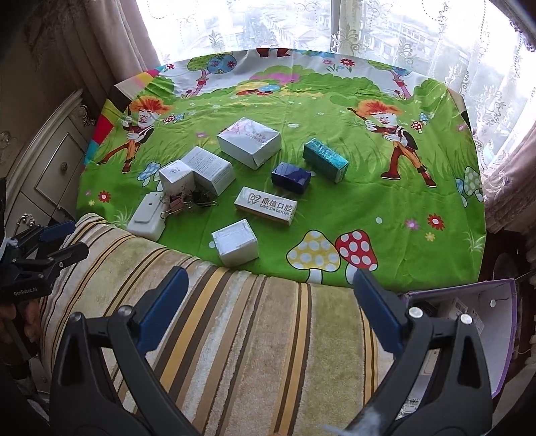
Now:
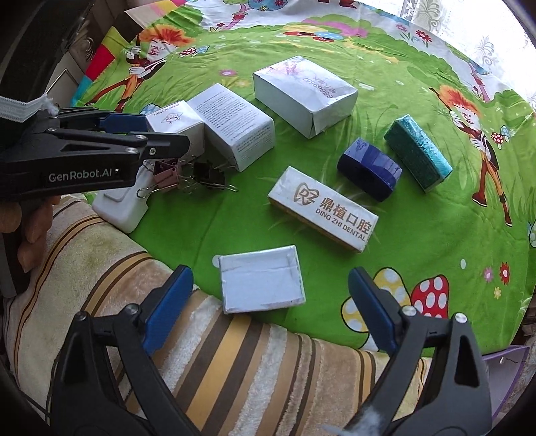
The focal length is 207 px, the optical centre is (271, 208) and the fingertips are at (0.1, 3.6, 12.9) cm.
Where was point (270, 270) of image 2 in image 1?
[237, 231]
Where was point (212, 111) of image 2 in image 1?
[197, 164]
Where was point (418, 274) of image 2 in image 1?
[337, 231]
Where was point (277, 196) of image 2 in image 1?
[238, 202]
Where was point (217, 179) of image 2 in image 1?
[206, 200]
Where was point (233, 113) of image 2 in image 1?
[209, 163]
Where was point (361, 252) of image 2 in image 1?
[289, 222]
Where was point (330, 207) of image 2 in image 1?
[267, 202]
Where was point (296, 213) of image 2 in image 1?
[250, 209]
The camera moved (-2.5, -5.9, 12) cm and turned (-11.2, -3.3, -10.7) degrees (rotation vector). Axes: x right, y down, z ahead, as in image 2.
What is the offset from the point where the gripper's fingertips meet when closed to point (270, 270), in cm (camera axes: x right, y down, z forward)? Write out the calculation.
Match in image 1: (237, 231)
Lens distortion: small
Corrected for the turn = (237, 231) rotated by (11.2, 3.3, 10.7) degrees = (249, 185)
Disparity in y = 185 - 270 = -85 px
Pixels from centre = 185 - 208 = -23 px
Depth = (focal length * move down - pixels from centre * move ahead) / disparity = (207 * (-5.9) - (-23) * 12) / (-85) = (-1221.3 - (-276)) / (-85) = -945.3 / (-85) = 11.1 cm
Right of the camera = (x - centre x) * depth / focal length = (270 - 271) * 11.1 / 207 = -0.1 cm
Down from the camera = (y - centre y) * depth / focal length = (270 - 208) * 11.1 / 207 = 3.3 cm
Offset = (right, down, depth) - fingertips = (-0.1, 3.3, 11.1) - (0.1, 3.6, 12.9) = (-0.2, -0.3, -1.8) cm
Between the fingers? yes
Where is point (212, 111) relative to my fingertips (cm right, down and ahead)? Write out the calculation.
Match in image 1: (197, 164)
Lens distortion: too large to triangulate
Estimated depth ~ 15.7 cm
Right of the camera ~ -5.0 cm
Down from the camera ~ -8.2 cm
Offset = (right, down, depth) - fingertips = (-5.0, -8.2, 15.7) - (0.1, 3.6, 12.9) = (-5.1, -11.8, 2.8) cm
Between the fingers? no
